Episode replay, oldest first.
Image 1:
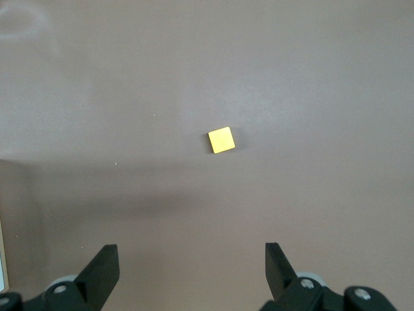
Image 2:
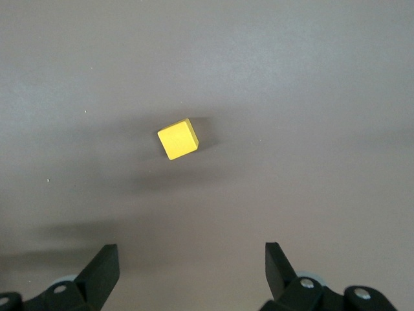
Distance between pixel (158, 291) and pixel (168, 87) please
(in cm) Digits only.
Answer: 41.8
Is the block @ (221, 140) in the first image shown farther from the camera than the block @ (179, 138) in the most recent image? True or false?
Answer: True
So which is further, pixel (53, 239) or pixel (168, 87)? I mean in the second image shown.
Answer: pixel (53, 239)
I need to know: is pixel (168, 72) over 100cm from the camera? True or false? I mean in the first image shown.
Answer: False
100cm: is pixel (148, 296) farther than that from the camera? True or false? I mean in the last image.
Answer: False
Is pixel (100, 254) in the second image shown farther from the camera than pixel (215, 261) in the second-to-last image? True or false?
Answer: False
